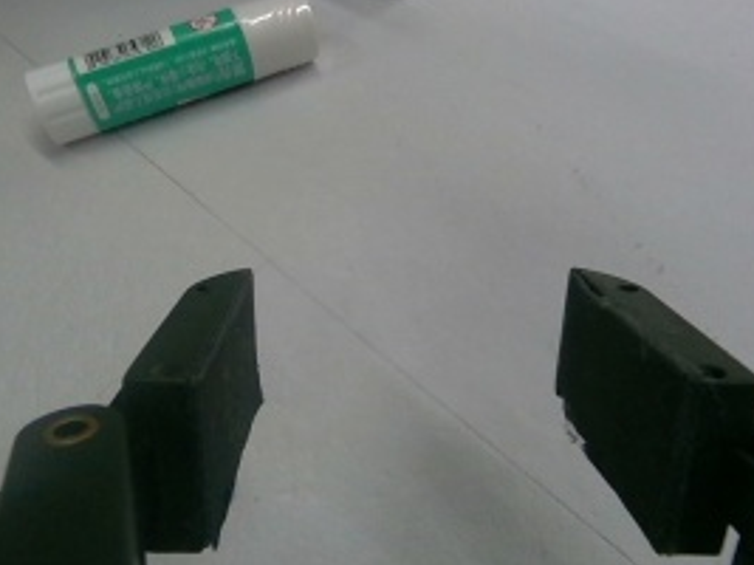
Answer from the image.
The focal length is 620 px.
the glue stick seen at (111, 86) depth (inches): 8
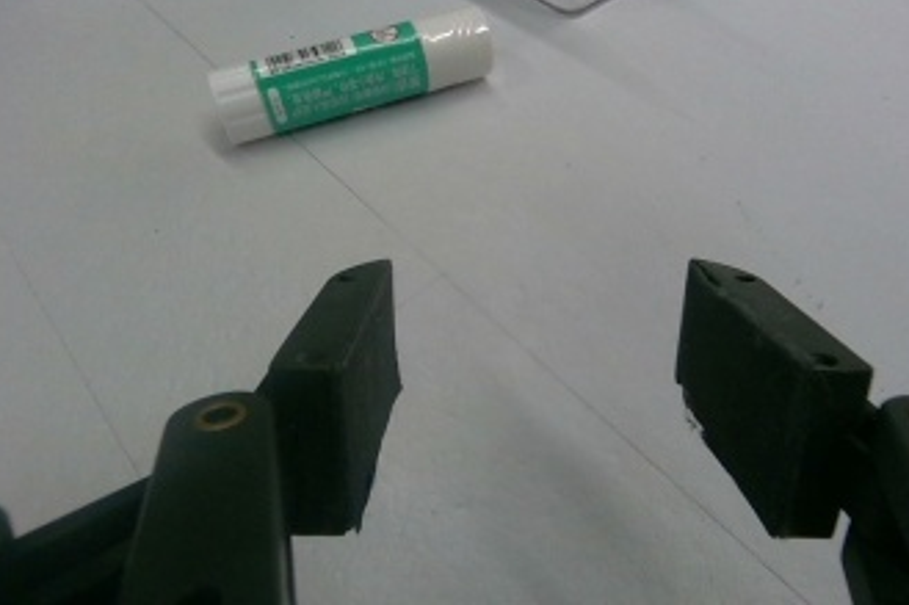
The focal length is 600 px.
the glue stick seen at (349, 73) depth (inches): 8
